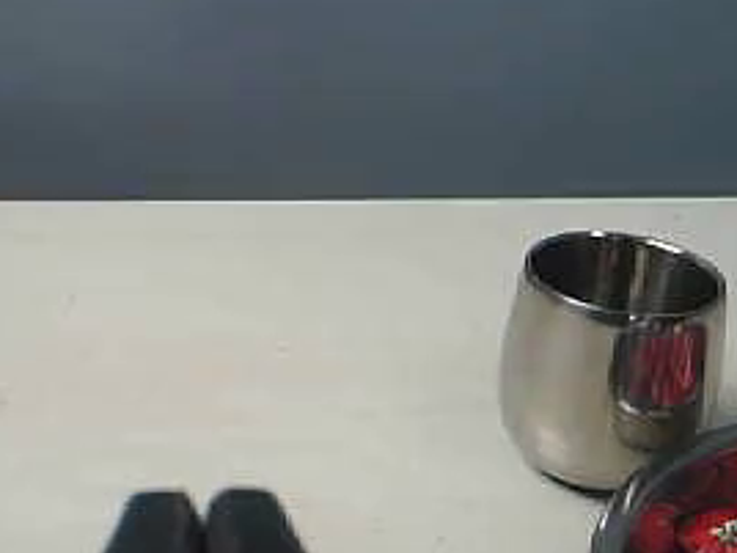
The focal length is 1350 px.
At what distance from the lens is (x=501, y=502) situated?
1.703ft

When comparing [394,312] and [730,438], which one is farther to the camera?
[394,312]

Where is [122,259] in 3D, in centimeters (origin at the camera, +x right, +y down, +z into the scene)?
(-12.3, -0.8, 67.1)

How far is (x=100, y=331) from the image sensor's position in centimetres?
60.3

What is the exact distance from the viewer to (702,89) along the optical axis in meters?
0.993

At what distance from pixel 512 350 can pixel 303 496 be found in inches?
3.82

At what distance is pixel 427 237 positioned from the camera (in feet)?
2.392

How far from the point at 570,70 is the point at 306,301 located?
15.34 inches

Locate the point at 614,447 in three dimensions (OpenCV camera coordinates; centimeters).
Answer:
(8.7, 6.1, 51.0)

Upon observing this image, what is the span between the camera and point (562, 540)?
1.650ft

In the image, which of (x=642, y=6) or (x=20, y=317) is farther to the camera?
(x=642, y=6)

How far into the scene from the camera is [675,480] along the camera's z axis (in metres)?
0.465

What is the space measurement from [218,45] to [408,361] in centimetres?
37.4

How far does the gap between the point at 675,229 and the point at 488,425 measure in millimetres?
249

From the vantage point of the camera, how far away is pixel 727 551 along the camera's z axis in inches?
17.96

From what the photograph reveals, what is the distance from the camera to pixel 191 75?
0.912 m

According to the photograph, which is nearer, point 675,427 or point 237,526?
point 237,526

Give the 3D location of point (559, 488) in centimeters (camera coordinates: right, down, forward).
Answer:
(7.1, 8.0, 53.1)

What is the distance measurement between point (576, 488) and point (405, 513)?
0.069 metres

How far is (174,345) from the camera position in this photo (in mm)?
601

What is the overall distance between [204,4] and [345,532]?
494mm

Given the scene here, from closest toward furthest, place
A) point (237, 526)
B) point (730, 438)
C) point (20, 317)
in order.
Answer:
point (237, 526), point (730, 438), point (20, 317)

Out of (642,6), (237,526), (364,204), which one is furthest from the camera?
(642,6)
